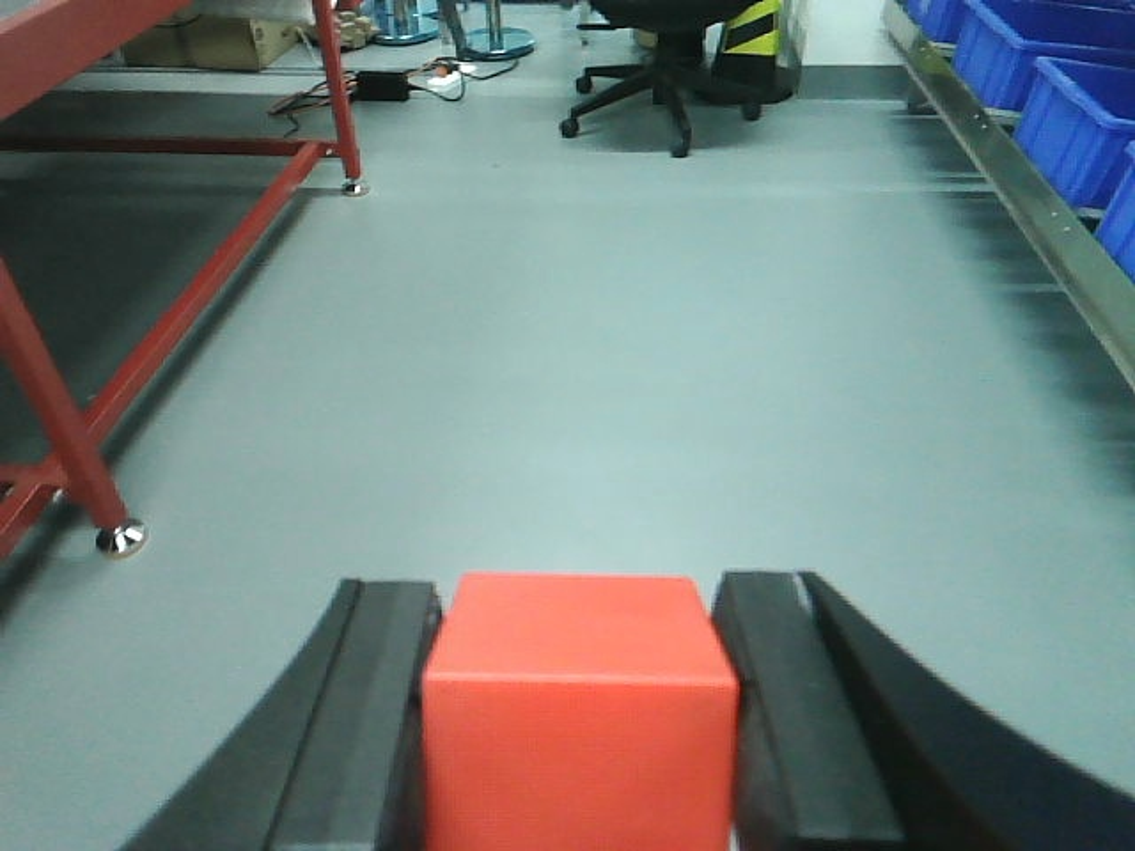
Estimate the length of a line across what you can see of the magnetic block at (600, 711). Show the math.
Actual size ≈ 3.5 cm
Edge pixels: (422, 711), (736, 711)
Apparent size = 736 - 422 = 314 px
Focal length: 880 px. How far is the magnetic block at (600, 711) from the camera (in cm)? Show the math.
Distance from the camera = focal length × actual size / apparent size = 880 × 3.5 / 314 = 9.8 cm
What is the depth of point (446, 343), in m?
1.890
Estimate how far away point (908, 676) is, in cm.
9.2
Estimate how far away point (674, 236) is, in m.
2.209
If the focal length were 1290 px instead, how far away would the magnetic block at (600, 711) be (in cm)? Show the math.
Distance from the camera = focal length × actual size / apparent size = 1290 × 3.5 / 314 = 14.4 cm
